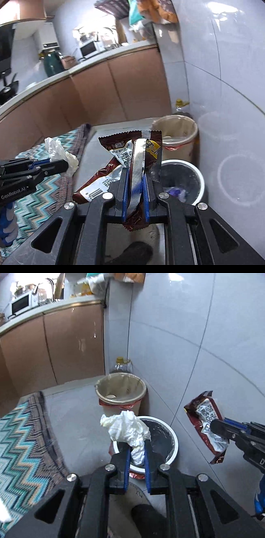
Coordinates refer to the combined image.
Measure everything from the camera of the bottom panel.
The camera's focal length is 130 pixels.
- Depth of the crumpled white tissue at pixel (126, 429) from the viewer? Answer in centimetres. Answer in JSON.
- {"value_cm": 10.7}
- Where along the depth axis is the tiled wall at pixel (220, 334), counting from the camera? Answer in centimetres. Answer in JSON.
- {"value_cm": 21.6}
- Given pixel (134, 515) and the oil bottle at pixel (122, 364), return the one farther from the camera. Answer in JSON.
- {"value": "oil bottle at pixel (122, 364)"}
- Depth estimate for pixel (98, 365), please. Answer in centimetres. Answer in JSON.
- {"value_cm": 102.9}
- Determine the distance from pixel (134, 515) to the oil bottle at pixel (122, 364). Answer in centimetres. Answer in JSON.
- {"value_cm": 82.0}
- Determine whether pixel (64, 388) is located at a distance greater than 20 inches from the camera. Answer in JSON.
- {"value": true}
